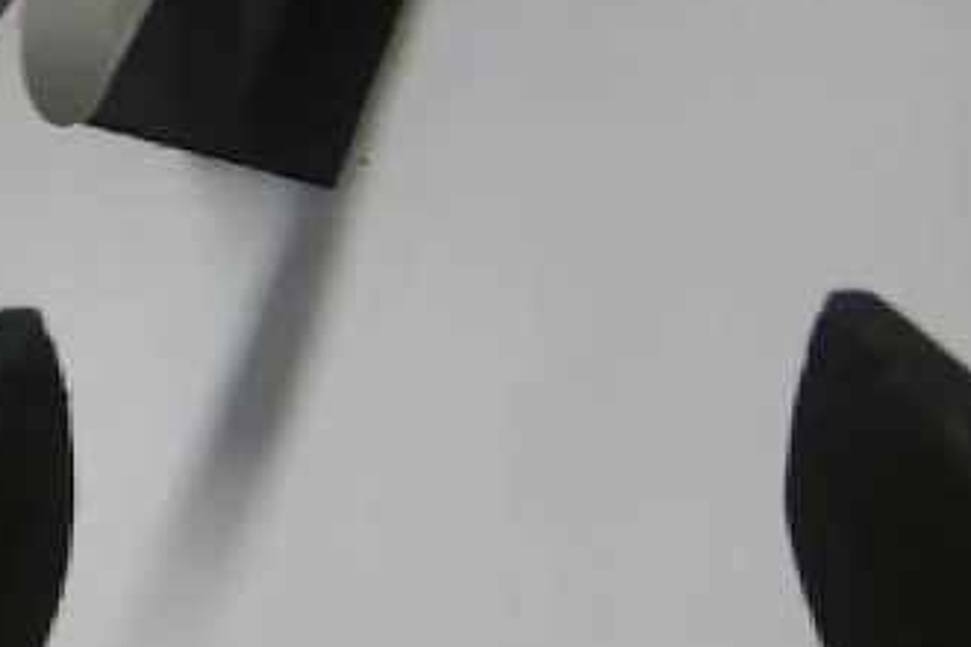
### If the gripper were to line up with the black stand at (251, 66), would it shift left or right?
left

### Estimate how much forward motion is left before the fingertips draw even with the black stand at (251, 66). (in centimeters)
26.4 cm

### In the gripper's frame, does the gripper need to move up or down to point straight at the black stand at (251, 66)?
down

